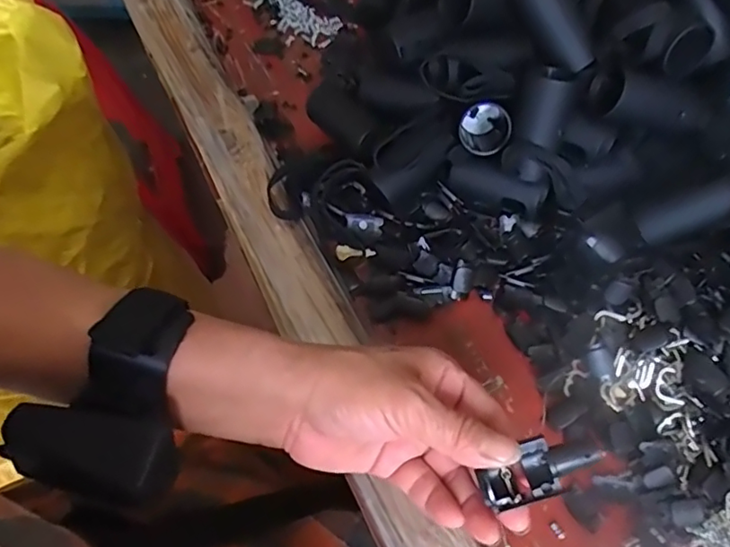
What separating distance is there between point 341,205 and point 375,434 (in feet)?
0.59

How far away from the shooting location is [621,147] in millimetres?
356

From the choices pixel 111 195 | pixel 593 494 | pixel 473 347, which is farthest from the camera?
pixel 111 195

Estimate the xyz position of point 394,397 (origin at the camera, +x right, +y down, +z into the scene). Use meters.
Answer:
(0.013, 0.052, 0.234)

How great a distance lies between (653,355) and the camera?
1.039 feet

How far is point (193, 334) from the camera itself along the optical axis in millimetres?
254

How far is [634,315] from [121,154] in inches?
17.62

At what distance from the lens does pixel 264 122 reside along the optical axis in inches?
16.48

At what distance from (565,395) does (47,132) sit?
385mm

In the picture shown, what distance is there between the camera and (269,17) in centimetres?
47.4

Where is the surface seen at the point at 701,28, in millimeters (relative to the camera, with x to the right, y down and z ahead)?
(184, -134, 302)

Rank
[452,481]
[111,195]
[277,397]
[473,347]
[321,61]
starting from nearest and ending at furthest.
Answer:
[277,397] → [452,481] → [473,347] → [321,61] → [111,195]

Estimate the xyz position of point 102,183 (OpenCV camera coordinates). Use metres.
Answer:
(-0.224, -0.077, 0.489)

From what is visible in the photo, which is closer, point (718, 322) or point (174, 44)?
point (718, 322)

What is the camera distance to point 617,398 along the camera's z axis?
1.049ft

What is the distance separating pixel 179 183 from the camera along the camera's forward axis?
4.345 feet

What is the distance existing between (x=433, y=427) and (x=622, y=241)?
19.0cm

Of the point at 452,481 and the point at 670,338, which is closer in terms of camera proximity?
the point at 452,481

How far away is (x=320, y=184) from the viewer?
14.34 inches

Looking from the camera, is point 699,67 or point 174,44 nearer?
point 699,67

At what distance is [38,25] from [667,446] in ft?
1.65

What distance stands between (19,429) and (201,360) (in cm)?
7.8

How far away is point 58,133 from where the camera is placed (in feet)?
1.36
